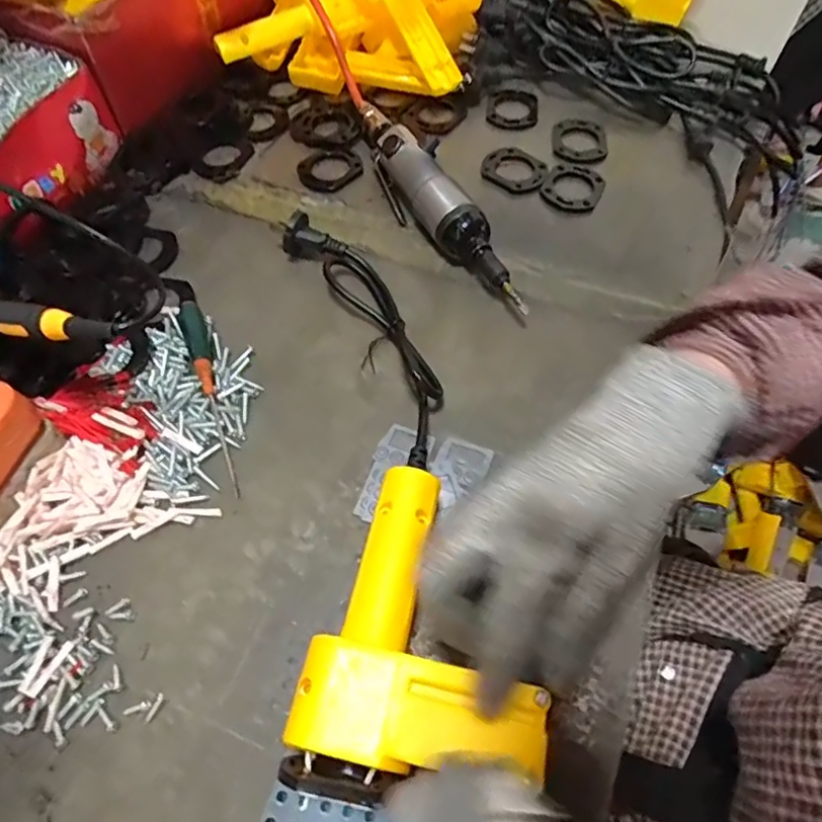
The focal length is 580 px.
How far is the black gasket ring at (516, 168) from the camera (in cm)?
51.6
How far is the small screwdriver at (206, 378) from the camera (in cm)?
39.0
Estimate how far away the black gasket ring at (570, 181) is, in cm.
50.3
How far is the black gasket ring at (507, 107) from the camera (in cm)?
56.2
